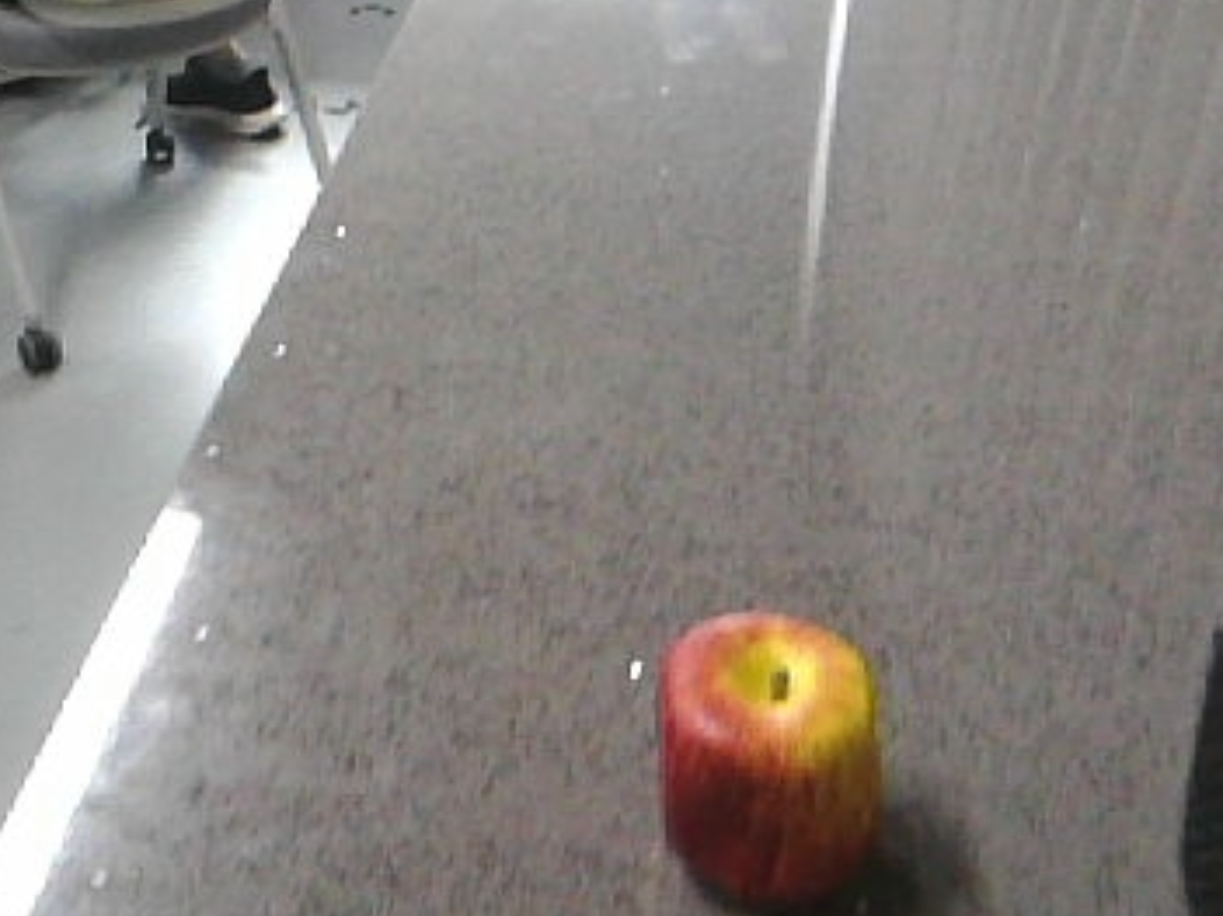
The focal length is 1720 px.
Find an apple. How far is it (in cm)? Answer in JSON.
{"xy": [768, 694], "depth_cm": 48.7}
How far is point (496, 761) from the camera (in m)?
0.543
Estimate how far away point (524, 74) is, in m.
1.079
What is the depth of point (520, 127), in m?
1.006
